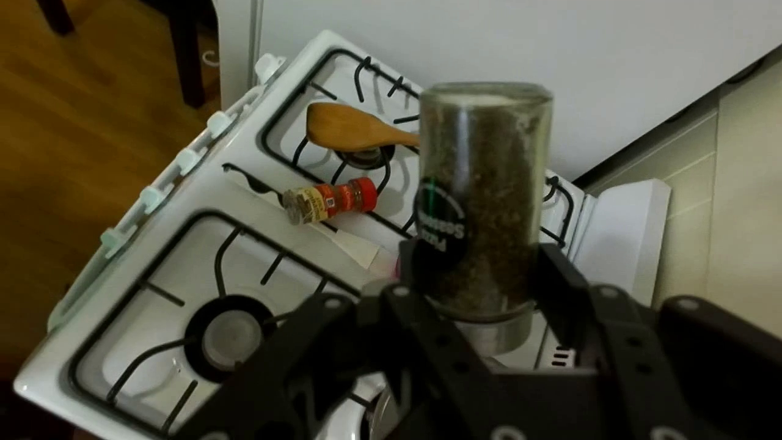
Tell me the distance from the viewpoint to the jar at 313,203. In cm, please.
I'd say 53.2 centimeters.
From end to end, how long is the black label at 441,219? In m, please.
0.027 meters.
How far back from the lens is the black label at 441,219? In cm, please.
Around 14.0 centimeters.
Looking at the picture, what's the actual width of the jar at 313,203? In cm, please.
4.0 centimeters, roughly.
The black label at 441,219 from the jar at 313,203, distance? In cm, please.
It comes to 40.8 centimeters.
